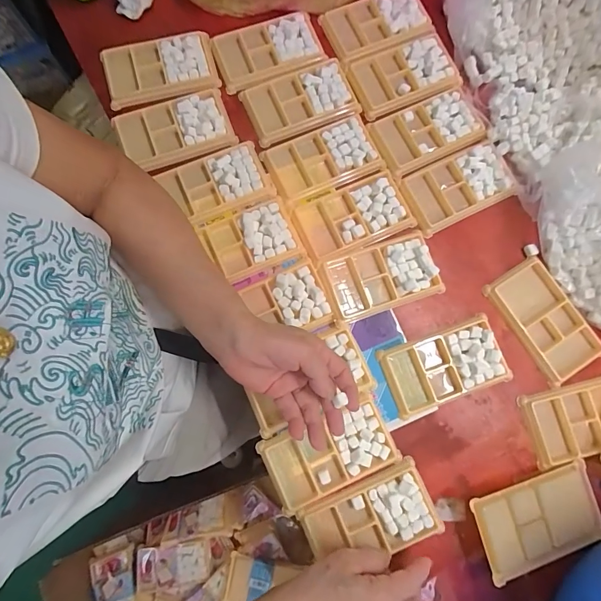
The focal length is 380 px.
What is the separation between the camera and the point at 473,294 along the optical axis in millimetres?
455

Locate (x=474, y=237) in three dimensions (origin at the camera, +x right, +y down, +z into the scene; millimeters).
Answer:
(215, -78, 469)

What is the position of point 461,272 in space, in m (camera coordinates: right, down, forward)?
(0.195, -0.034, 0.461)

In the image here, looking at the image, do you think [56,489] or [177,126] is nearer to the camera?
[56,489]

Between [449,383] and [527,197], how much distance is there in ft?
0.804

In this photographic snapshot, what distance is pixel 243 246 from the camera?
17.44 inches

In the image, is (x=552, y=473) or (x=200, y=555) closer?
(x=552, y=473)

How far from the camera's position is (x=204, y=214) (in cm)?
45.1

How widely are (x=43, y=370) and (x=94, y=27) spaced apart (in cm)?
48.0

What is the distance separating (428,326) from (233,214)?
0.267 meters

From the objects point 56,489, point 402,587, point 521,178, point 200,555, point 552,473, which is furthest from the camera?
point 200,555

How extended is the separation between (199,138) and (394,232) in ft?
0.869

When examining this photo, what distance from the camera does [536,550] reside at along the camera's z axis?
38.8 cm

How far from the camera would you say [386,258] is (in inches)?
17.43

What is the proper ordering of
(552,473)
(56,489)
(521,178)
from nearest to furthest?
(56,489), (552,473), (521,178)

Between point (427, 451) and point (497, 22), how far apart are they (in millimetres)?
551

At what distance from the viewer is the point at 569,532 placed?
0.396 m

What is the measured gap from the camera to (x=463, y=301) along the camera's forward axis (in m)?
0.453

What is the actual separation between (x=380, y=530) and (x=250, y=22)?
2.107ft

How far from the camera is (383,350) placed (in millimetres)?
439

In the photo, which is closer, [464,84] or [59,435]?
[59,435]

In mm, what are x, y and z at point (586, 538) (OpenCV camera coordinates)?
(295, 245, 392)

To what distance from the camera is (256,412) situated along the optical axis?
0.414 metres
